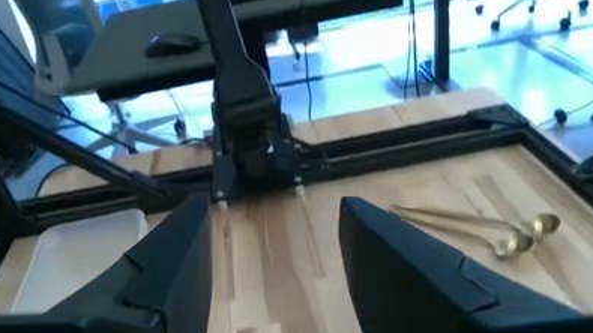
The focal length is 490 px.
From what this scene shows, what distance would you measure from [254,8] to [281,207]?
535mm

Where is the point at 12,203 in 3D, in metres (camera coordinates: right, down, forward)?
(-0.398, 0.052, 0.644)

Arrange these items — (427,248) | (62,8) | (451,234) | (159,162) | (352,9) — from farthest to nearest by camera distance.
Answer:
1. (62,8)
2. (352,9)
3. (159,162)
4. (451,234)
5. (427,248)

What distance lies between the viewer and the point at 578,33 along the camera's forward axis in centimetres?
308.1

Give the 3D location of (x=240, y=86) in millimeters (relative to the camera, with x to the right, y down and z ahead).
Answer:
(-72, -103, 611)

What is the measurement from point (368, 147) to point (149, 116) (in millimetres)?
2196

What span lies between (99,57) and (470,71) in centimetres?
230.3

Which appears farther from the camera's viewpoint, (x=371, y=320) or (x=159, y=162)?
(x=159, y=162)

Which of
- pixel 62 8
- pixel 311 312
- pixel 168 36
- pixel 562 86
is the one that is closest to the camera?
pixel 311 312

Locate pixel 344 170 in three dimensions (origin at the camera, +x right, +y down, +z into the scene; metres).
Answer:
(0.064, 0.004, 0.689)

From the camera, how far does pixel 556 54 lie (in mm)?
2868

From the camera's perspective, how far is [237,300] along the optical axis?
0.528m

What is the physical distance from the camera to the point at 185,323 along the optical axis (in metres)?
0.071

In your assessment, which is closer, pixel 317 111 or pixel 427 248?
pixel 427 248

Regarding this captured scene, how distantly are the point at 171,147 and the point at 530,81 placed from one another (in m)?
2.382

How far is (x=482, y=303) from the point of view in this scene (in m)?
0.066

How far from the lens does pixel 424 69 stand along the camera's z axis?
2.902 m

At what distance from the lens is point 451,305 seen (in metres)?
0.067

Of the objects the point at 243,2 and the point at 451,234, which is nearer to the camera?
the point at 451,234

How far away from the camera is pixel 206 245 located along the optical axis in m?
0.088

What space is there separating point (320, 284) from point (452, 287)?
0.476 meters

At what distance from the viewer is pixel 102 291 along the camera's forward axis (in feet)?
0.202

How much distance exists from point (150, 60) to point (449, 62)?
2.347 meters
